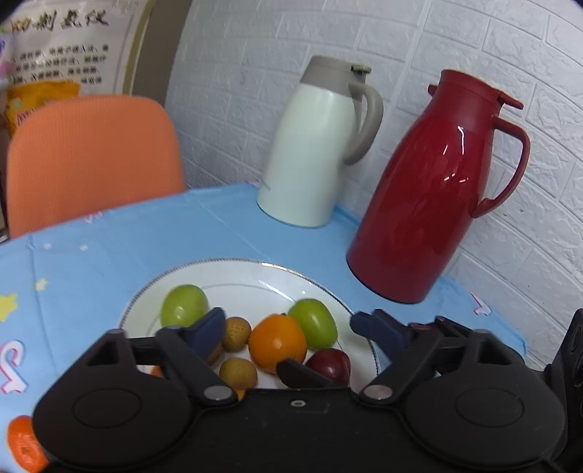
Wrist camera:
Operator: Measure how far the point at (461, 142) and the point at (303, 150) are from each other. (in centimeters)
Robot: Somewhere around 20.4 cm.
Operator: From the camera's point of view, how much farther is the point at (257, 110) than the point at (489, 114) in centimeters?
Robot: Approximately 31.4 cm.
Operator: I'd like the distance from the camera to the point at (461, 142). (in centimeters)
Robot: The point at (461, 142) sits about 23.5 cm away.
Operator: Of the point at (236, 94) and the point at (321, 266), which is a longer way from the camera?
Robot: Looks like the point at (236, 94).
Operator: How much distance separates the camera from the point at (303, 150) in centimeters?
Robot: I'd estimate 35.1 cm.
